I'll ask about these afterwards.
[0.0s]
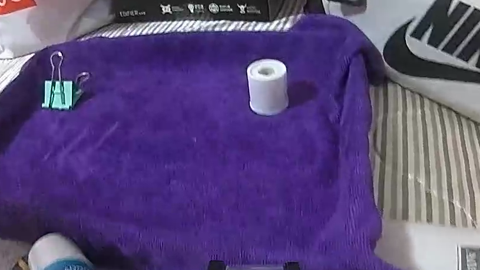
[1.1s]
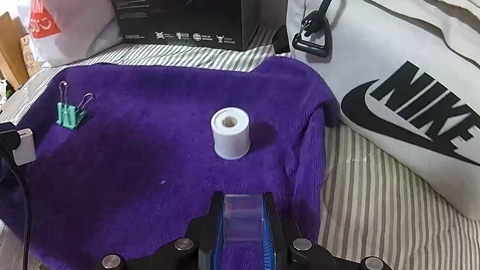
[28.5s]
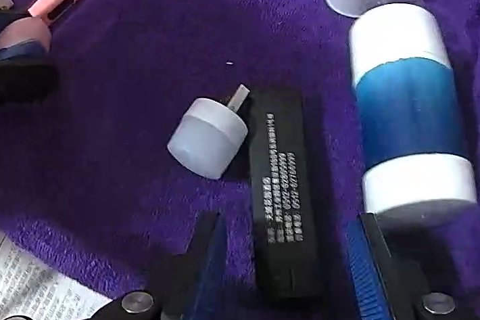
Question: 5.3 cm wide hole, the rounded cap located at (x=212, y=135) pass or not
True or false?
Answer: True

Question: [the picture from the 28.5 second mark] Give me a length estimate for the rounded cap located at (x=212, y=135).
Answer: I'd say 3.4 cm.

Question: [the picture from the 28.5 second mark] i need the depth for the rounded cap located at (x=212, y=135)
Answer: 14.1 cm, roughly.

